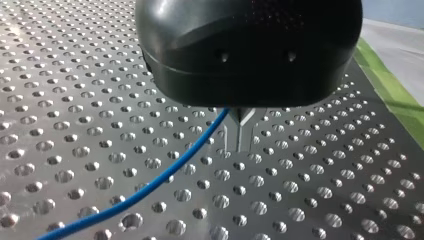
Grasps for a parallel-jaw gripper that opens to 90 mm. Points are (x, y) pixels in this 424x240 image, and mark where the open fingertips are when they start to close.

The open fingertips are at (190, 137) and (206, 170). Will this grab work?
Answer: Yes

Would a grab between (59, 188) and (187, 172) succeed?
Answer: No

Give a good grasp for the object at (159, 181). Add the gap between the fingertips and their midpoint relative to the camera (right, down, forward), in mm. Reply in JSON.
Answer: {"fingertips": [[136, 166], [245, 154]], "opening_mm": 63, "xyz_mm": [-11, 17, 168]}

